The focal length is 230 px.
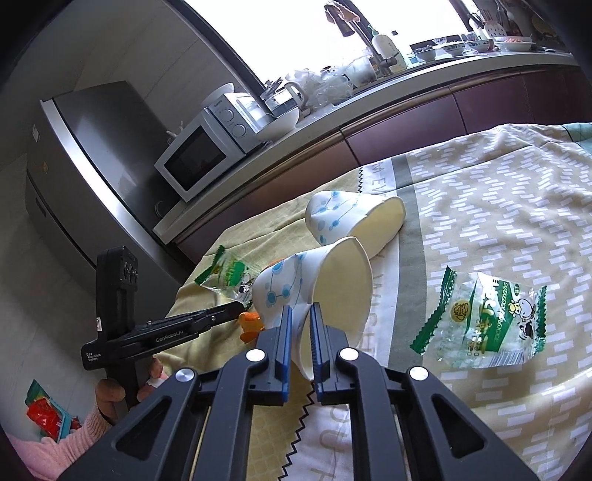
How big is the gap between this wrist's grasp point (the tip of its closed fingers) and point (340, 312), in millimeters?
33

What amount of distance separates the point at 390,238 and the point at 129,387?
27.8 cm

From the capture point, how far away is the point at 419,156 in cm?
24.5

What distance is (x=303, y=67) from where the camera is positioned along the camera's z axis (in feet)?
2.809

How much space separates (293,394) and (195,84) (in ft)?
4.364

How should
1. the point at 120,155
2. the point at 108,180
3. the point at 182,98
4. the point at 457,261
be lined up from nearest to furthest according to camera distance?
1. the point at 457,261
2. the point at 108,180
3. the point at 120,155
4. the point at 182,98

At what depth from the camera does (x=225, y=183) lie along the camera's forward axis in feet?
2.054

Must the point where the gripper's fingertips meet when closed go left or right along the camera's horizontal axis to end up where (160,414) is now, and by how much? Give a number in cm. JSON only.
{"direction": "left", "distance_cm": 4.6}

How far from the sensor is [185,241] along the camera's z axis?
2.595 ft

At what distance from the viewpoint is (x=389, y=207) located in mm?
185

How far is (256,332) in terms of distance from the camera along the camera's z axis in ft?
0.655

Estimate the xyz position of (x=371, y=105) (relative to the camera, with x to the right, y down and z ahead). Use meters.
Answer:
(0.178, -0.365, 0.441)

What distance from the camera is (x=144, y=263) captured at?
2.516 feet

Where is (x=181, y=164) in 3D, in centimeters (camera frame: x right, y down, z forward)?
(-48.5, -38.3, 80.2)

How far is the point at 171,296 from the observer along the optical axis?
88.6 centimetres

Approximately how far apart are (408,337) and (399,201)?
12.3 centimetres

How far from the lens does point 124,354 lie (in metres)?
0.131

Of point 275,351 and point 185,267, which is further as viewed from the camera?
point 185,267

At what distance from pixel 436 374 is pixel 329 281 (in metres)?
0.090

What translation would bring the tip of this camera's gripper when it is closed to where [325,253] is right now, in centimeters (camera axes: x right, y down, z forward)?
(1.5, -3.8, 0.2)

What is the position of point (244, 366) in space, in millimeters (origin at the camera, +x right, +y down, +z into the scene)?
(-19, 39, 72)

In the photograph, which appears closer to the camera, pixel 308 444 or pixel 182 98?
pixel 308 444

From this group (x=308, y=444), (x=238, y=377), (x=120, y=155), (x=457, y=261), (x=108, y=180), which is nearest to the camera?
(x=238, y=377)

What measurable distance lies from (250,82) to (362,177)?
41.95 inches

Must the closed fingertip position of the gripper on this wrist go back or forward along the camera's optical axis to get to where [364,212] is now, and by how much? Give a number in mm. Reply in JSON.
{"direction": "forward", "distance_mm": 45}

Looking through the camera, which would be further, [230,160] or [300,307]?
[230,160]
